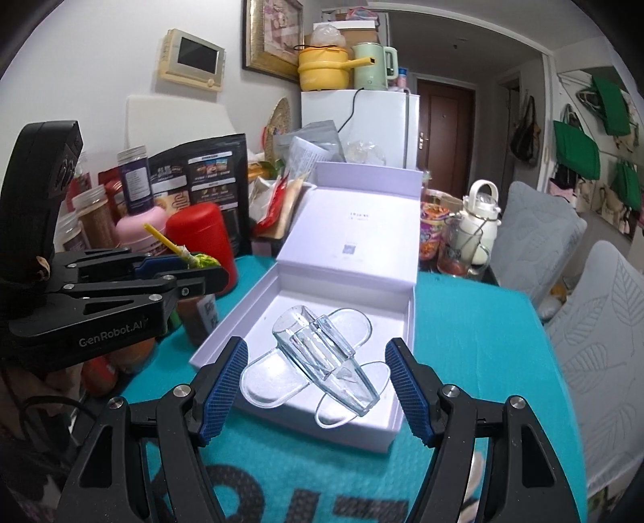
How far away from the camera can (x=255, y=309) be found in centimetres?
35.1

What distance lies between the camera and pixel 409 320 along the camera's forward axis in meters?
0.31

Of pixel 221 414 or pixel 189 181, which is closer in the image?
pixel 221 414

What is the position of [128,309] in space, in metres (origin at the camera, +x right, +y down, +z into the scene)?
(-0.078, 0.014, 0.081)

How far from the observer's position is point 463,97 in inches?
96.66

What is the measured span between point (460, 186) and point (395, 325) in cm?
386.9

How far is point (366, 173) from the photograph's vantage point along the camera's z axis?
466 mm

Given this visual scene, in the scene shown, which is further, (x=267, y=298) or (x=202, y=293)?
(x=267, y=298)

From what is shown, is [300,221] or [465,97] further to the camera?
[465,97]

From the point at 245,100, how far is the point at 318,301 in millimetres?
728

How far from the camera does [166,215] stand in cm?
37.8

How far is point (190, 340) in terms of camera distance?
0.31 meters

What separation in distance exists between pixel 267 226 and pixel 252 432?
36.3 cm

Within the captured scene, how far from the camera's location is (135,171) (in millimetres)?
302

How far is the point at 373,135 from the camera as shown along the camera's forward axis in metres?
0.89

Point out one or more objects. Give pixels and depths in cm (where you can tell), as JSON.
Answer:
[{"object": "clear plastic clip", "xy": [317, 357]}, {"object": "lollipop", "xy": [197, 259], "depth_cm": 15.7}, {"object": "box", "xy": [250, 317], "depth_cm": 33.8}, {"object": "glass teapot", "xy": [475, 237]}]

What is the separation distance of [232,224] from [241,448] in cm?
38.8

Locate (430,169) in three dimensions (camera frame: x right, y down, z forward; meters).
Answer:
(1.744, -1.620, 3.285)
